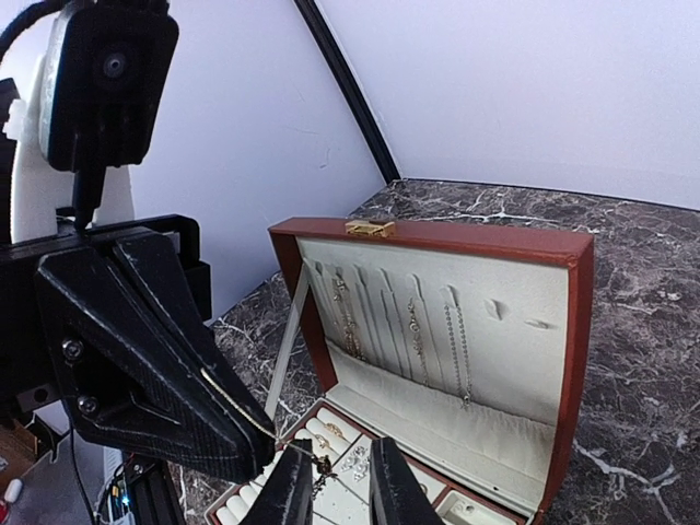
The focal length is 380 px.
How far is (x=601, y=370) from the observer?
28.0 cm

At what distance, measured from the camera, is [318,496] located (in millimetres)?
253

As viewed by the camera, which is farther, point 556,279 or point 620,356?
point 620,356

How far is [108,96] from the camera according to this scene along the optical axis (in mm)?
84

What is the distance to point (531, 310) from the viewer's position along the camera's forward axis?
161mm

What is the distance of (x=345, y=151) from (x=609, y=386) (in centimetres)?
73.4

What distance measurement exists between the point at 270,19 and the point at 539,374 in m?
0.823

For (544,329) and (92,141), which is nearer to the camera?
(92,141)

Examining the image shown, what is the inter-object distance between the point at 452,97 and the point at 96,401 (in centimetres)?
69.1

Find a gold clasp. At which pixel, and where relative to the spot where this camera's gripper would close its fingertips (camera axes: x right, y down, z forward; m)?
[371, 229], offset (0.017, -0.071, 0.111)

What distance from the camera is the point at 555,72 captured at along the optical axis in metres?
0.433

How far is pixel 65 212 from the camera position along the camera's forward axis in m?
0.111

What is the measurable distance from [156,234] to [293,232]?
6.06 inches

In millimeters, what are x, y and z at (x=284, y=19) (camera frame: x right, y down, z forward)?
(-121, -540, 703)

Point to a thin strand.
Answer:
(235, 404)

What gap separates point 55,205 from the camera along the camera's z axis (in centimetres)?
10.7

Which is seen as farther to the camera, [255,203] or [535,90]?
[255,203]

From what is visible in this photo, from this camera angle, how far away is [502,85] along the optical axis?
0.521 meters

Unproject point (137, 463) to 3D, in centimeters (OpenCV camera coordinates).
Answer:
(-29.2, 28.8, 43.4)
